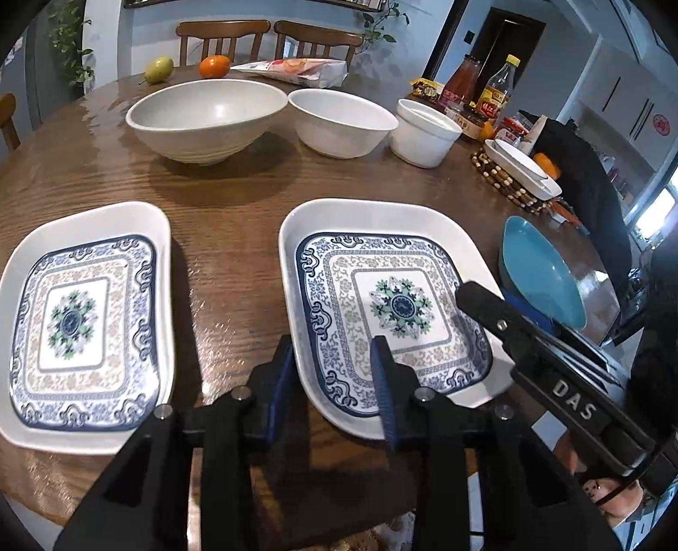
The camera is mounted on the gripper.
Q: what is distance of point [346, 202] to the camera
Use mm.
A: 172
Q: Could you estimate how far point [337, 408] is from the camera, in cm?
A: 11.3
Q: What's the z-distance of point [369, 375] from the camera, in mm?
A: 127
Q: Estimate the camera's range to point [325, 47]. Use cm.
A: 94.7
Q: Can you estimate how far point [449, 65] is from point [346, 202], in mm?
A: 3708
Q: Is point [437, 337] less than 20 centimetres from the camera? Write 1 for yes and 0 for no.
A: 1
